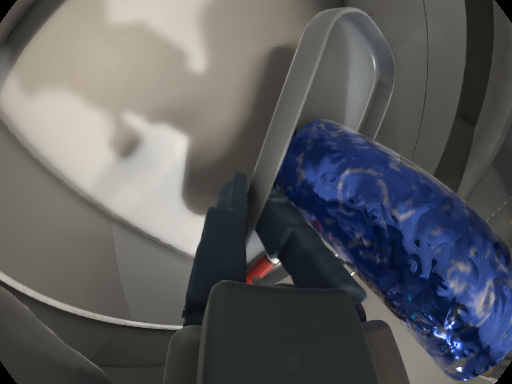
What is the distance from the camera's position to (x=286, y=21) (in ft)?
0.504

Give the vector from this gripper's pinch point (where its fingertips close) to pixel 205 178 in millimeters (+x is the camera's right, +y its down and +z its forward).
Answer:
(-54, -17, 80)

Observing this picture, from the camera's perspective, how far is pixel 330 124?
11.7 centimetres

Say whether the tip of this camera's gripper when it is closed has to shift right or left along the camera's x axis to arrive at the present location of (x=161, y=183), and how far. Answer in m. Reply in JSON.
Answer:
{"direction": "left", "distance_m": 0.102}

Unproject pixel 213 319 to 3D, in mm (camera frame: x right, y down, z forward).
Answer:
(-7, 20, 23)

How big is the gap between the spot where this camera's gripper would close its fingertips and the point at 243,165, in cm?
10.7

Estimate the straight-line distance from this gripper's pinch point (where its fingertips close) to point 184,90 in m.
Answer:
0.119

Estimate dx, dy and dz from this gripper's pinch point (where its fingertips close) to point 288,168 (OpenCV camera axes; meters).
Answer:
(0.032, -0.015, -0.029)

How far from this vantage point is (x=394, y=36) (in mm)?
143

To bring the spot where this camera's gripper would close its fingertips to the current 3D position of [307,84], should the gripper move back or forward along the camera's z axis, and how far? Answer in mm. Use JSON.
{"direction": "back", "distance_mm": 66}

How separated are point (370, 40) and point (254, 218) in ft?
0.591

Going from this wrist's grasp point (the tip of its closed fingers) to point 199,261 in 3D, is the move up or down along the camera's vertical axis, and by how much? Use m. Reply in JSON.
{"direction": "down", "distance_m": 0.025}

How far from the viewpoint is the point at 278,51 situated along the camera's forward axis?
176 mm

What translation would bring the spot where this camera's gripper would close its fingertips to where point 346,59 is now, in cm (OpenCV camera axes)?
(8.3, -10.5, -4.2)

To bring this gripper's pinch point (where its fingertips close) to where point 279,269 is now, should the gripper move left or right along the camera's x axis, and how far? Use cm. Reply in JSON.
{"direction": "right", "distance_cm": 4.4}

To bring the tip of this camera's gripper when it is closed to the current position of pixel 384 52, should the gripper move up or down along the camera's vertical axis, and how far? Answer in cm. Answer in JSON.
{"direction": "up", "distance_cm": 12.3}

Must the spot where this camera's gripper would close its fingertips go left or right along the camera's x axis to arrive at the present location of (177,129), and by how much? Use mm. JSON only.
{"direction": "left", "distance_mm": 73}

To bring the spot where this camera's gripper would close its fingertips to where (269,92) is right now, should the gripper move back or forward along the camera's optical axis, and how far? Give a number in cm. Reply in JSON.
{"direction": "forward", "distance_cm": 5.5}

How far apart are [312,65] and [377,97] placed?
110mm

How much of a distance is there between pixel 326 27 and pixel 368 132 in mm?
116
